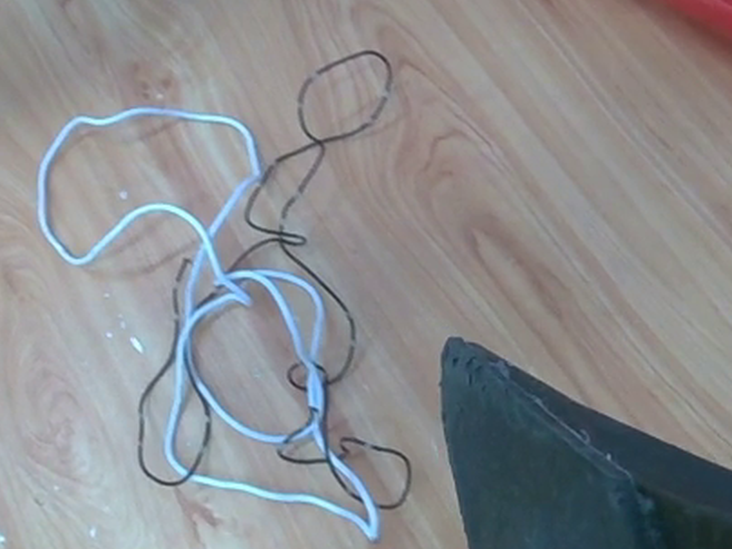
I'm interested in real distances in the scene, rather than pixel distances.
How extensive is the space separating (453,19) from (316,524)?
0.226 meters

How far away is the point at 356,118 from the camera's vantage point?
34.8cm

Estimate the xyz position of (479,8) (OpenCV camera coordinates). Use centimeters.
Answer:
(4.9, -11.9, 36.0)

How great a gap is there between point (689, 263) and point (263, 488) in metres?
0.185

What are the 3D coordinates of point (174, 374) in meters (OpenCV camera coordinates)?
(-0.080, 0.042, 0.316)

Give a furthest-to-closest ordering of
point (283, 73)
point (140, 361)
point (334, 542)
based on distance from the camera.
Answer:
point (283, 73) > point (140, 361) > point (334, 542)

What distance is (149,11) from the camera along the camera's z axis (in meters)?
0.371

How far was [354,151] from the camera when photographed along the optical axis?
1.127 feet

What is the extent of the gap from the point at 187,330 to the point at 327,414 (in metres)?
0.066

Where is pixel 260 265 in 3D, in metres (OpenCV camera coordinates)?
(-0.046, -0.004, 0.331)

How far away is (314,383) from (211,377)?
45 mm

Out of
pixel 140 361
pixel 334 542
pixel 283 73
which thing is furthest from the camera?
pixel 283 73

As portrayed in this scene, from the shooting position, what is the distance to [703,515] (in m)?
0.073

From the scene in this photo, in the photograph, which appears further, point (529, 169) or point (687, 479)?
point (529, 169)

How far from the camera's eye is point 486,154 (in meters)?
0.340

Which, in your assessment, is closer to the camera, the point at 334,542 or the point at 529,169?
the point at 334,542

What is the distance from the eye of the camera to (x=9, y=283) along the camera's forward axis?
335 mm

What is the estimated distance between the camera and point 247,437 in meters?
0.311

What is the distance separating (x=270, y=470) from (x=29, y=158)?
0.612 ft

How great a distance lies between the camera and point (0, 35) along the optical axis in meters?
0.373

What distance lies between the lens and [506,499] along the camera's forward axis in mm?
116

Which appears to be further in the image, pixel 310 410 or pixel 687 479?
pixel 310 410

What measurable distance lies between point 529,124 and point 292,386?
14.8 centimetres
